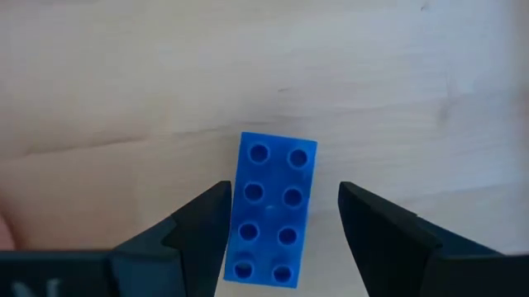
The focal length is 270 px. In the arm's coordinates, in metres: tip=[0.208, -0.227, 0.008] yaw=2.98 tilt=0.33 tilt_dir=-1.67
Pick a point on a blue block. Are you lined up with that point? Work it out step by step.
Blue block: pixel (273, 209)
Going straight down, the gripper lands at: (288, 192)
Error right in the picture ≈ -0.006 m
Error up in the picture ≈ -0.006 m
Picture right, in the arm's axes = (cos(yaw), sin(yaw)) = (cos(2.98), sin(2.98)) = (-0.987, 0.161)
Picture up, in the arm's axes = (-sin(yaw), cos(yaw)) = (-0.161, -0.987)
Move = error right * picture right + error up * picture up = -0.006 * (-0.987, 0.161) + (-0.006) * (-0.161, -0.987) = (0.007, 0.005) m
Target = tip + move = (0.208, -0.227) + (0.007, 0.005) = (0.215, -0.222) m
Length of the move = sqrt(0.007^2 + 0.005^2) = 0.009 m
Lined up (within 0.02 m)? 0.009 < 0.02, so yes
